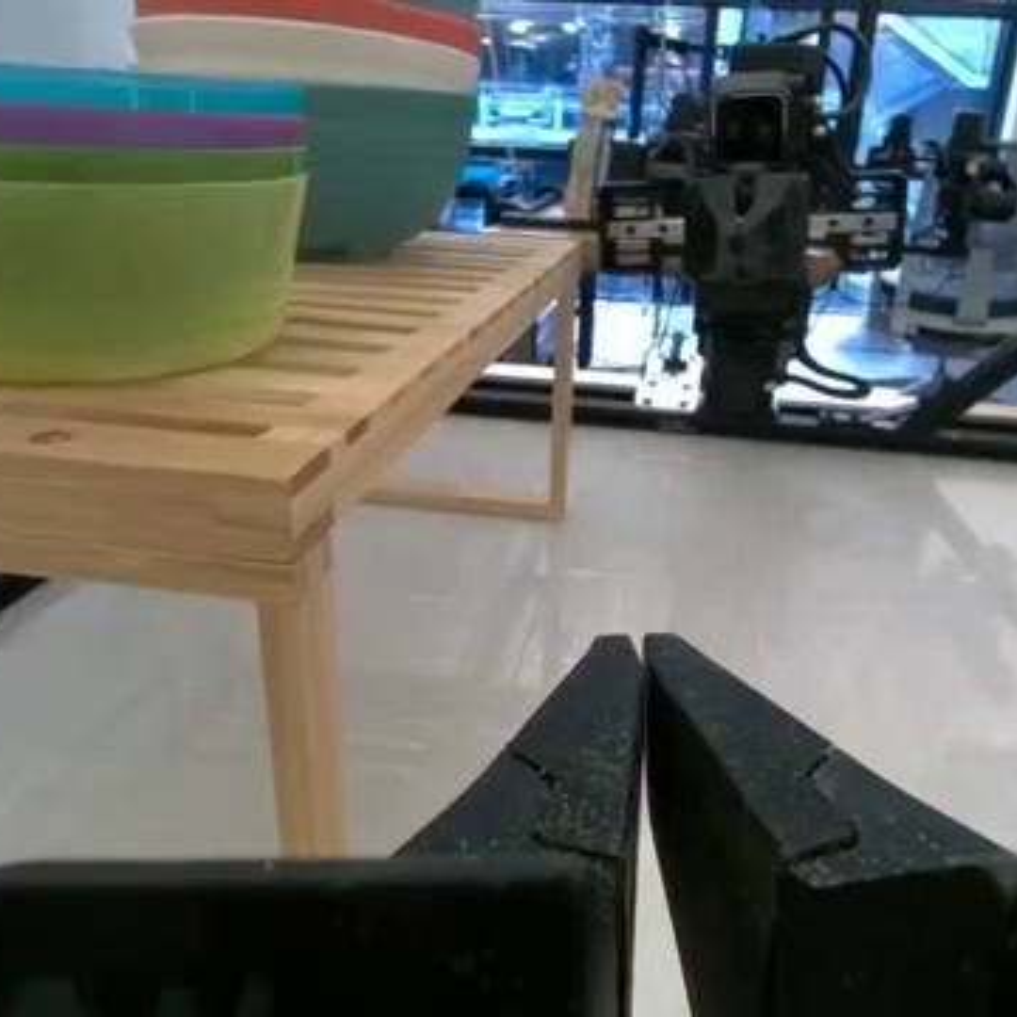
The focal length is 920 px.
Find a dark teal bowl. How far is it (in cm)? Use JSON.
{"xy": [385, 131], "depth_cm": 38.6}
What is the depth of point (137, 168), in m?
0.20
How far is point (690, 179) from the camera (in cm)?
56.0
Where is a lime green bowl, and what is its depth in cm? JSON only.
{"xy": [32, 283], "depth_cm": 21.0}
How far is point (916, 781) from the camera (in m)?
0.39
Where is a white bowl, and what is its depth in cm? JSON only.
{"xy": [360, 60], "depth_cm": 36.3}
